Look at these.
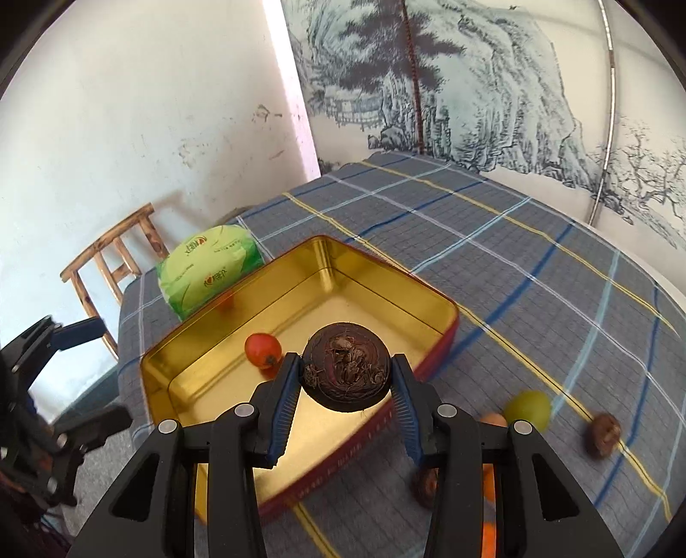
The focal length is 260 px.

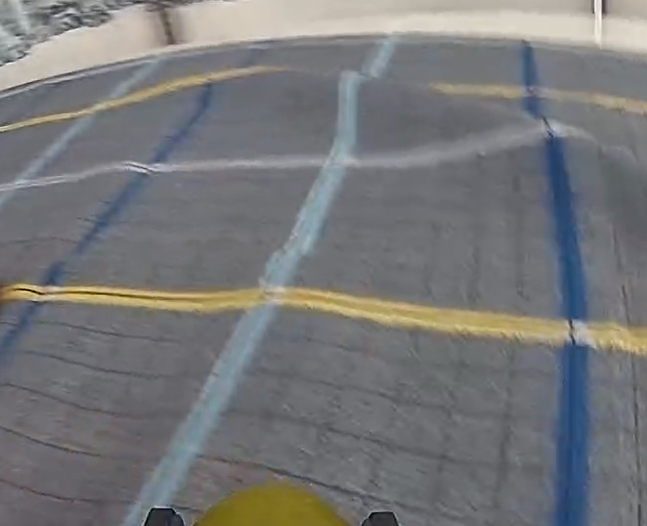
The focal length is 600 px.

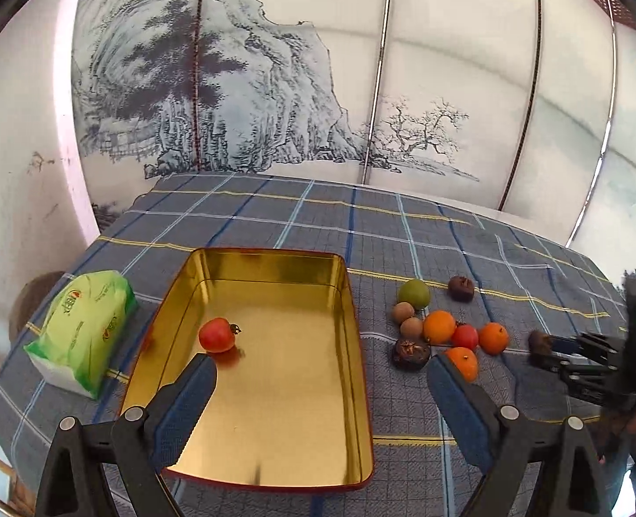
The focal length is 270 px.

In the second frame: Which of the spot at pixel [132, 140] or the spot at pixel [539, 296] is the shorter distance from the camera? the spot at pixel [539, 296]
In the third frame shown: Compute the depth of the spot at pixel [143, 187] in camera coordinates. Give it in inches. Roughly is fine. about 29 inches
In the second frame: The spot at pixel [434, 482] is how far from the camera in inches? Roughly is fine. about 6 inches
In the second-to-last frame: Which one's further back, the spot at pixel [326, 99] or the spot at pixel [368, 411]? the spot at pixel [326, 99]
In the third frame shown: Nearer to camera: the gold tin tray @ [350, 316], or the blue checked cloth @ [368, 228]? the gold tin tray
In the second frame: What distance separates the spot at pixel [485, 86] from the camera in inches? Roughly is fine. about 14 inches
